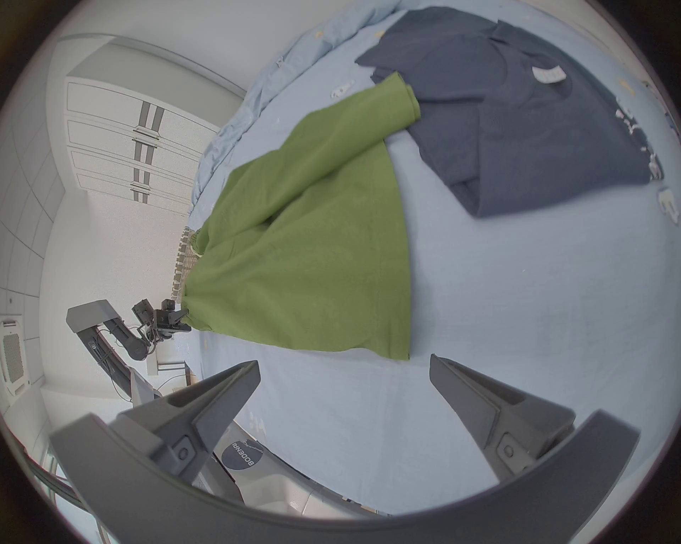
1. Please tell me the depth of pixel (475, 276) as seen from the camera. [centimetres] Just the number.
10.2
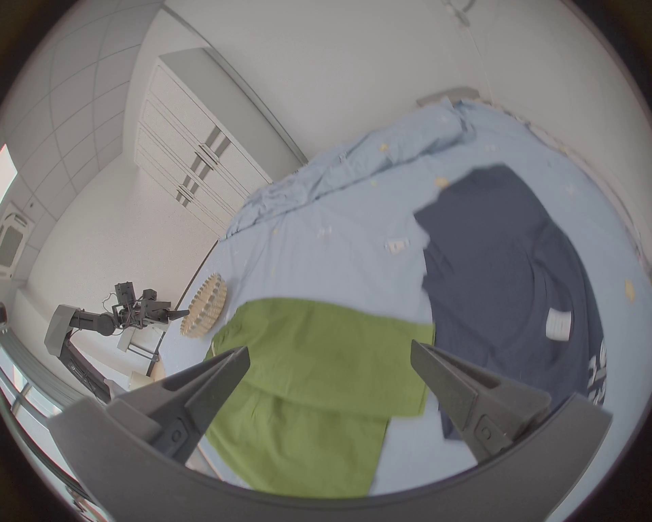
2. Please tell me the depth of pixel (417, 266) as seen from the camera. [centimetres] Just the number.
28.2
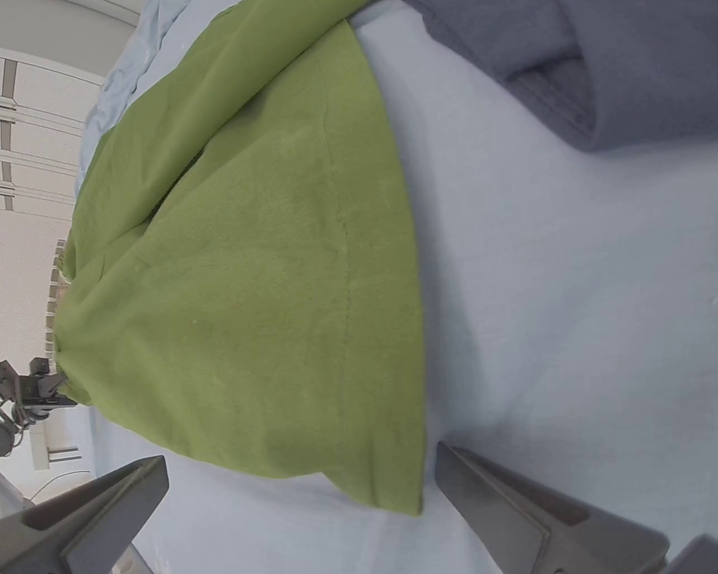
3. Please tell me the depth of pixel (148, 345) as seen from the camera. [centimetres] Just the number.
13.3
